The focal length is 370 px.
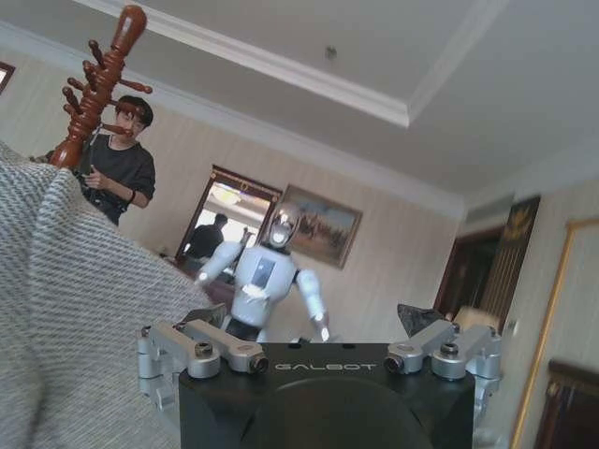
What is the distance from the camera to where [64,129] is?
3742 millimetres

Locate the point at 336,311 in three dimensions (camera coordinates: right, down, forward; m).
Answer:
(0.399, 0.822, 3.567)

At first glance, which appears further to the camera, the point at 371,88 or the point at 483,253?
the point at 483,253

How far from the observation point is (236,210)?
362.5 centimetres

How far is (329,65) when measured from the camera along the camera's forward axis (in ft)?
8.727

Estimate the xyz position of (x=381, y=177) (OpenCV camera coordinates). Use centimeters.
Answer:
(88.4, -51.7, 377.5)

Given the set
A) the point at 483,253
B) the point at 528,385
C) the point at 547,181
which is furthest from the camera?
the point at 483,253

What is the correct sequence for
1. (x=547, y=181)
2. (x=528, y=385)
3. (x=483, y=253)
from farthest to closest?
(x=483, y=253), (x=547, y=181), (x=528, y=385)

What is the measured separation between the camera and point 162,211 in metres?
3.651

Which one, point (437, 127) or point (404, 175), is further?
point (404, 175)

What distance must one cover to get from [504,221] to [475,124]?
87.8 cm

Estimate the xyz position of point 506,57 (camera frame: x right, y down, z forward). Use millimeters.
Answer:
(1074, -865, 1846)

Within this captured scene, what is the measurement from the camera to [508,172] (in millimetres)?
2919

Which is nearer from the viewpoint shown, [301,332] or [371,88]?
[371,88]

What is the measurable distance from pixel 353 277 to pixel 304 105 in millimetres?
1685

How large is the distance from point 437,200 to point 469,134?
48.20 inches

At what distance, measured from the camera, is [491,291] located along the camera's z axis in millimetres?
2654

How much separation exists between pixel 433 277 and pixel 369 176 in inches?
47.32

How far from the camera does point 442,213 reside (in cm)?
374.4

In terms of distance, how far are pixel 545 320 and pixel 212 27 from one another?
2956mm

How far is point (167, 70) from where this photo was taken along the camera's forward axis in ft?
11.319

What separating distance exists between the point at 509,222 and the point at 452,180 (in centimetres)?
79.0

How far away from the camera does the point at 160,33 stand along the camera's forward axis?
111.78 inches
